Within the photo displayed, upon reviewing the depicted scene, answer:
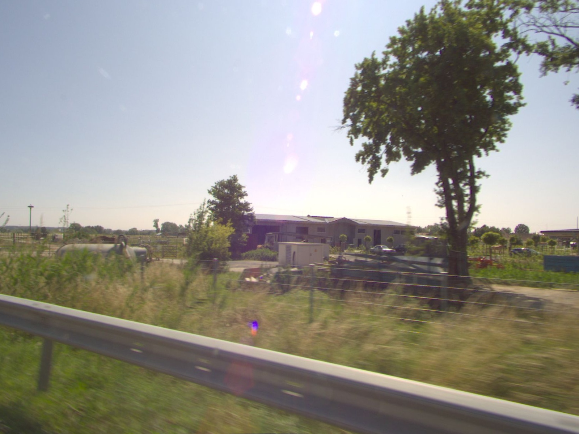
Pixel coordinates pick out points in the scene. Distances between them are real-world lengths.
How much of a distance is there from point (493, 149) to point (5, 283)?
924 inches

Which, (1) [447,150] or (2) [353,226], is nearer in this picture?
(1) [447,150]

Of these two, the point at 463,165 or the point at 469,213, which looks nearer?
the point at 469,213

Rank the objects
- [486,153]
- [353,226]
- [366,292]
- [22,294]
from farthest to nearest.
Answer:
[353,226], [486,153], [366,292], [22,294]

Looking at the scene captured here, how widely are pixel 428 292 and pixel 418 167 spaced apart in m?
11.0

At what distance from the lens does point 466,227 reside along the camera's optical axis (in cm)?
2089

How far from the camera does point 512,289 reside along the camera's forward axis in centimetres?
1900

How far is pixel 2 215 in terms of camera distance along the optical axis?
21741mm

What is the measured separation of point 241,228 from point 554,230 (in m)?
28.4

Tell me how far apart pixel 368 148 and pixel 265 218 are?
43.4 meters

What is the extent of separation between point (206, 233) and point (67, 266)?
18.4m

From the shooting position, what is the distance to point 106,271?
738cm

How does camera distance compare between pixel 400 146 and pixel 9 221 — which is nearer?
pixel 9 221

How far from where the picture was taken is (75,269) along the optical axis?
23.7ft

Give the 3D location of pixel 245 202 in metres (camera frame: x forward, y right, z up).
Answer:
(40.35, -4.98, 1.61)

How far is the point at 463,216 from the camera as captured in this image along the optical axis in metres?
20.7

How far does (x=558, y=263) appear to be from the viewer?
23948 mm

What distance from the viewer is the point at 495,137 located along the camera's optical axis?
21.3 meters

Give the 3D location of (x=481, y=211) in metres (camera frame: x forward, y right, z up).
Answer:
(20.85, 10.84, 0.29)

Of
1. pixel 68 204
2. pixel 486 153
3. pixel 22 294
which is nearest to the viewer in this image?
pixel 22 294

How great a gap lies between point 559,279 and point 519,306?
27.4ft

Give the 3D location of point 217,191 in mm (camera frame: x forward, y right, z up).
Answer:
(40715, -8373, 2800)

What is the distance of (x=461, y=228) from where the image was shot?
69.0 feet
